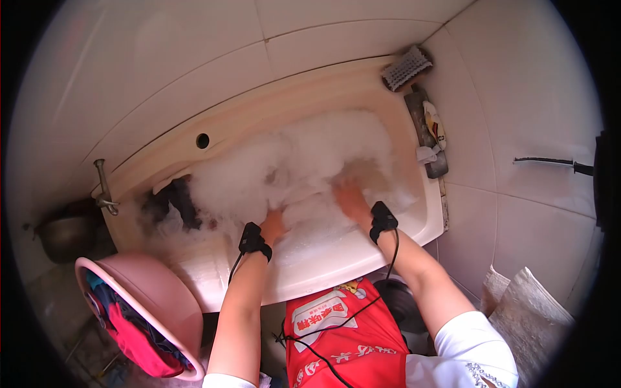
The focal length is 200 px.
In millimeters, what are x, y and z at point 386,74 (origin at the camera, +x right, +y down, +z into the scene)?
(167, -230, 355)

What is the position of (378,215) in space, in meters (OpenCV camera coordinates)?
(0.155, 0.074, 0.414)

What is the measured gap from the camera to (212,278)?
0.46 metres

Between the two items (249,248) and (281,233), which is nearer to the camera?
(249,248)

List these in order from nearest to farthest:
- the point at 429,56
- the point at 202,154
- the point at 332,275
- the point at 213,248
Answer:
the point at 429,56 → the point at 202,154 → the point at 332,275 → the point at 213,248

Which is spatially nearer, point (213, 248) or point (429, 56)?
point (429, 56)

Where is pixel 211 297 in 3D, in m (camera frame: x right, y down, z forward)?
(-0.266, 0.321, 0.436)

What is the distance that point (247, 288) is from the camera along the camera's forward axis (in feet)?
1.04

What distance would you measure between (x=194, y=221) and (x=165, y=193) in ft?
0.41

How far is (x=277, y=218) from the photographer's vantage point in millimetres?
526

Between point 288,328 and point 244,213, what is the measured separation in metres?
0.39

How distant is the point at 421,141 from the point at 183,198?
0.64m

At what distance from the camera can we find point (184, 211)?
1.582ft

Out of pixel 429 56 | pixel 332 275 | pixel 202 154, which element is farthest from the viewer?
pixel 332 275

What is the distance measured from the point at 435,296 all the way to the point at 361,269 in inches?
9.37

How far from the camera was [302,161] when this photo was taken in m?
0.50

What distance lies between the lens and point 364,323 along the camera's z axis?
42.0 cm

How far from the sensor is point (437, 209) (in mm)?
440

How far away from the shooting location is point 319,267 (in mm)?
479

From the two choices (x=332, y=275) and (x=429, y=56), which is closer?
(x=429, y=56)

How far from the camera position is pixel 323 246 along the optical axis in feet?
1.72

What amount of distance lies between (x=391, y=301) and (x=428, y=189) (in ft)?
2.66

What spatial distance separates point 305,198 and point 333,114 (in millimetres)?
231
